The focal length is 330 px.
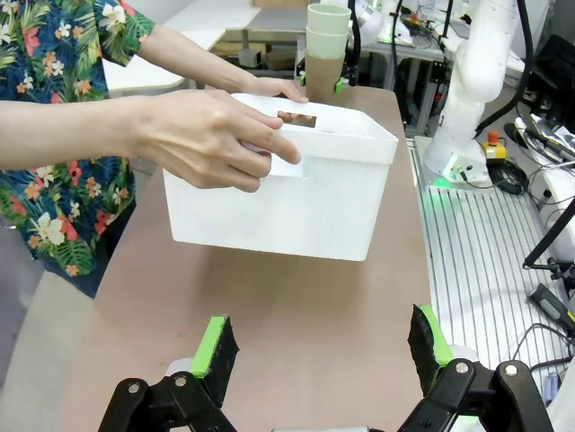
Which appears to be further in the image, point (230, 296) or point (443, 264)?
point (443, 264)

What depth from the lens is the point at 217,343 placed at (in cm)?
11.4

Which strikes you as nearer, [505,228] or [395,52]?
[505,228]

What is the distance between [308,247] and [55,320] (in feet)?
5.05

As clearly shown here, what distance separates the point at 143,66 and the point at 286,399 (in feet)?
4.24

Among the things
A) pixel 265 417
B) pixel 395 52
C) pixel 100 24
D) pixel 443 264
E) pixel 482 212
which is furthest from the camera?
pixel 395 52

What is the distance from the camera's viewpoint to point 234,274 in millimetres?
559

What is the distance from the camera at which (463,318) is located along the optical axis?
2.112 feet

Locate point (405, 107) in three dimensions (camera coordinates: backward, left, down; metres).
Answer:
(-2.251, -0.878, -0.864)

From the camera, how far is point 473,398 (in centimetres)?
8.1

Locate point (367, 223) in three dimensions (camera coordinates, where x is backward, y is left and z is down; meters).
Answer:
(-0.401, -0.098, 0.002)

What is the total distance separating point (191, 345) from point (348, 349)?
246 mm

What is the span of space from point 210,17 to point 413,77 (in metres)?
1.51

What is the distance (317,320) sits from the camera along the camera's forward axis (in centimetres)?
50.6

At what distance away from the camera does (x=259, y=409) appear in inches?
16.46

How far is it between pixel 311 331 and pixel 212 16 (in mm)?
2086

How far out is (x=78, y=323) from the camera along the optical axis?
128.6 cm

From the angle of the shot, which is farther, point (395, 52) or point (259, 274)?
point (395, 52)

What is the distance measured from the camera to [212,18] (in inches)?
70.19

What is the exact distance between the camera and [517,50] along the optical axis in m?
2.43

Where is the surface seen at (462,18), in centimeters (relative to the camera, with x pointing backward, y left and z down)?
(-208.3, -145.4, -171.0)

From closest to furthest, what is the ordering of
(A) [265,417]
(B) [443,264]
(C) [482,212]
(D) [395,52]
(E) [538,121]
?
(A) [265,417], (B) [443,264], (C) [482,212], (E) [538,121], (D) [395,52]

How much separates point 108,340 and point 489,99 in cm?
97.9
